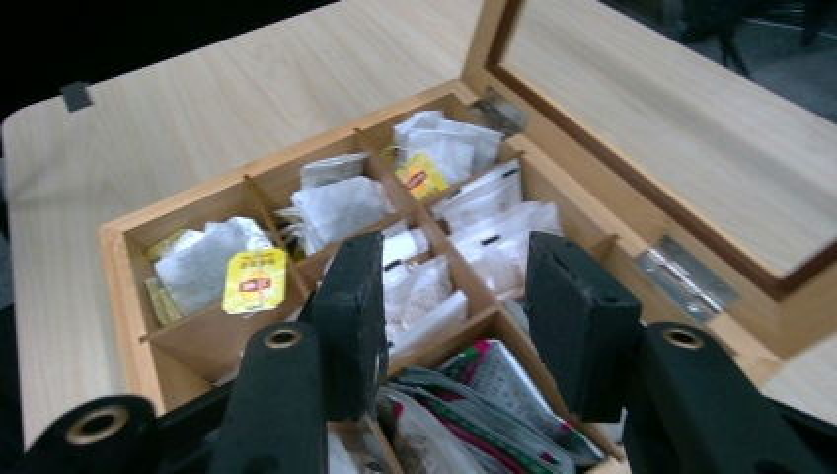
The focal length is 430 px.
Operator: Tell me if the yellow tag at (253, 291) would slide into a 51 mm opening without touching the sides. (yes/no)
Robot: yes
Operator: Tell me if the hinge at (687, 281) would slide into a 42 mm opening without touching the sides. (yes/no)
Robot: yes
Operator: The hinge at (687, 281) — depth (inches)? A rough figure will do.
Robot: approximately 8 in
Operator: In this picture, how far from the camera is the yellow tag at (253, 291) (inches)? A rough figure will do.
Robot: approximately 8 in
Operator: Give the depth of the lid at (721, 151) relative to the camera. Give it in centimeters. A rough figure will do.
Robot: approximately 34 cm
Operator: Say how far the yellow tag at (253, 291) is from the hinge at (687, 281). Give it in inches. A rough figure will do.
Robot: approximately 8 in
